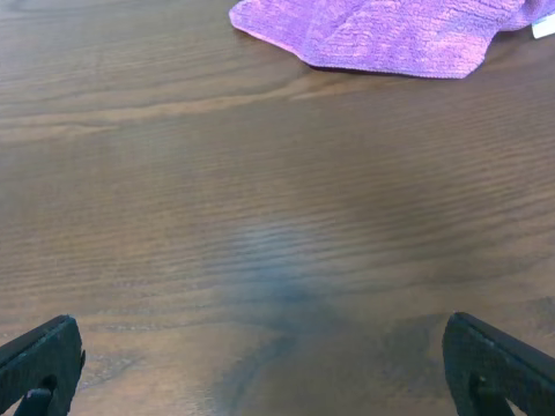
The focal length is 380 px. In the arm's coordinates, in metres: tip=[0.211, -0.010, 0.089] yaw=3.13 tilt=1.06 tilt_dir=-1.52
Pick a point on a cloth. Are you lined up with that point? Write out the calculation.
Cloth: pixel (420, 38)
Spot straight below the gripper: (281, 405)
Error right in the image ≈ 0.116 m
Error up in the image ≈ 0.243 m
Image right, in the arm's axes = (cos(yaw), sin(yaw)) = (cos(3.13), sin(3.13)) = (-1.000, 0.012)
Image up, in the arm's axes = (-sin(yaw), cos(yaw)) = (-0.012, -1.000)
Move = error right × image right + error up × image up = 0.116 × (-1.000, 0.012) + 0.243 × (-0.012, -1.000) = (-0.119, -0.242) m
Goal = tip + move = (0.211, -0.010) + (-0.119, -0.242) = (0.092, -0.252) m
Distance to move = √((-0.119)² + (-0.242)²) = 0.270 m
Lined up (within 0.02 m)? 0.270 ≥ 0.02, so no
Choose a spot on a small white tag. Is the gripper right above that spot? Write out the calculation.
Small white tag: pixel (549, 24)
Spot straight below the gripper: (281, 405)
Error right in the image ≈ 0.228 m
Error up in the image ≈ 0.270 m
Image right, in the arm's axes = (cos(yaw), sin(yaw)) = (cos(3.13), sin(3.13)) = (-1.000, 0.012)
Image up, in the arm's axes = (-sin(yaw), cos(yaw)) = (-0.012, -1.000)
Move = error right × image right + error up × image up = 0.228 × (-1.000, 0.012) + 0.270 × (-0.012, -1.000) = (-0.231, -0.267) m
Goal = tip + move = (0.211, -0.010) + (-0.231, -0.267) = (-0.020, -0.277) m
Distance to move = √((-0.231)² + (-0.267)²) = 0.353 m
Lined up (within 0.02 m)? 0.353 ≥ 0.02, so no
